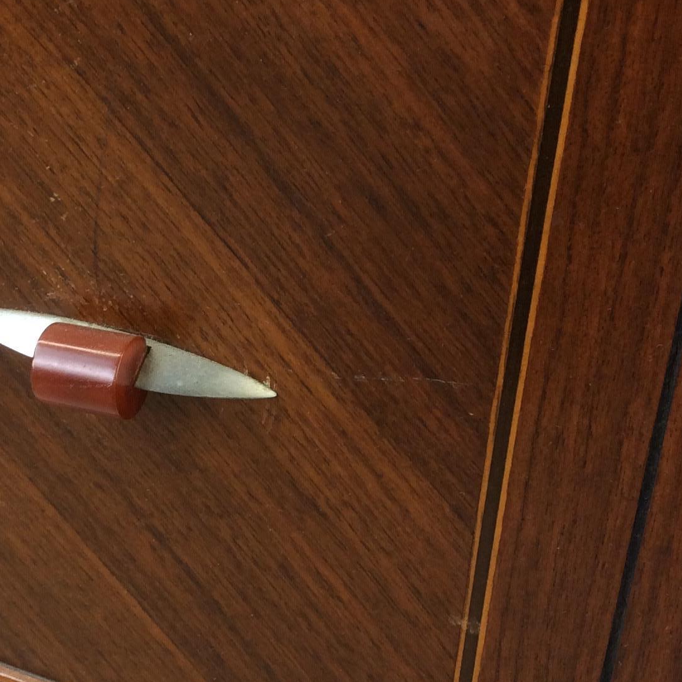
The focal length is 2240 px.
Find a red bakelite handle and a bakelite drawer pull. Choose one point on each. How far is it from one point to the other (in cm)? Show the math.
Red bakelite handle: at (89, 369), depth: about 55.0 cm
Bakelite drawer pull: at (107, 364), depth: about 54.8 cm
Difference in the image plane: about 0.5 cm
Depth difference = 55.0 - 54.8 = 0.2 cm
Straight-line distance = sqrt(difference in the image plane^2 + depth difference^2) = sqrt(0.5^2 + 0.2^2) = 0.5 cm
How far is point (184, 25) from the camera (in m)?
0.52
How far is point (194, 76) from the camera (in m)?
0.52
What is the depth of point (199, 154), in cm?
53.1
